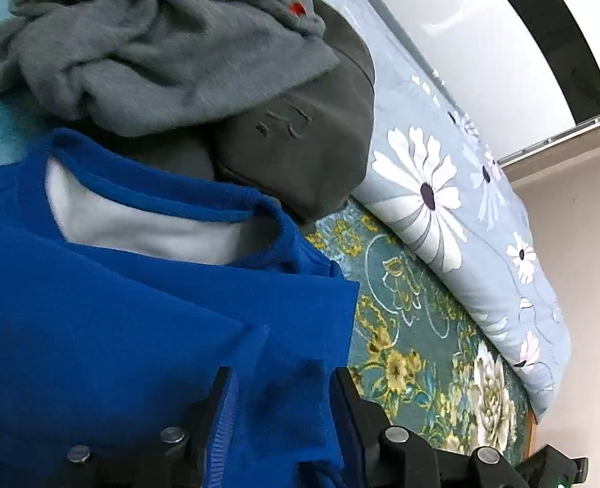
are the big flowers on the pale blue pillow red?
no, they're white with dark centres
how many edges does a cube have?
12 edges
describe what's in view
A gripper is over a blue garment with a grey cloth, a dark cap-like item and a flowery pale blue pillow lying around it on a floral surface.
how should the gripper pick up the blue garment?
Pinch a raised fold of the fabric and lift slowly so it doesn't drag the other items along.
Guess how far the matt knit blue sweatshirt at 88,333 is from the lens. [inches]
5.0 inches
